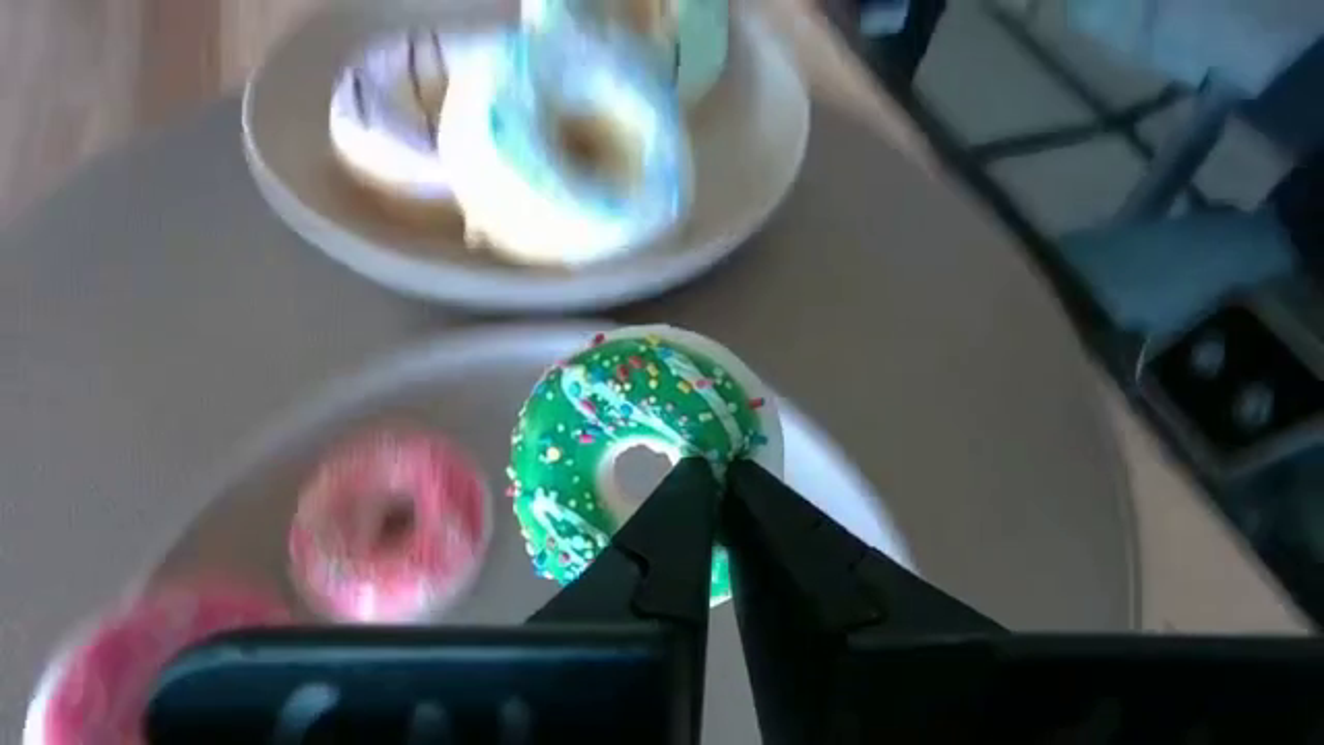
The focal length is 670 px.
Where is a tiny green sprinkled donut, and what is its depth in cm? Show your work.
Position in the image: (654, 390)
Endpoints: (510, 496), (752, 372)
Size in the image = sqrt((752 - 510)**2 + (496 - 372)**2) = 272 px
Real size ~ 4.8 cm
Distance = focal length * real size / size in the image = 670 * 4.8 / 272 = 11.8 cm
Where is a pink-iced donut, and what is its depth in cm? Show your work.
Position in the image: (394, 518)
Endpoints: (294, 524), (489, 524)
Size in the image = 489 - 294 = 195 px
Real size ~ 4.8 cm
Distance = focal length * real size / size in the image = 670 * 4.8 / 195 = 16.5 cm
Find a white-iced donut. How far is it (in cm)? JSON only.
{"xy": [387, 96], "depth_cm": 23.5}
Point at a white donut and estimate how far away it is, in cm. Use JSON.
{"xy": [563, 137], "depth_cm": 20.6}
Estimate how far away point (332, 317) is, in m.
0.225
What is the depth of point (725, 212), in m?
0.231
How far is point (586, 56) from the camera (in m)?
0.216
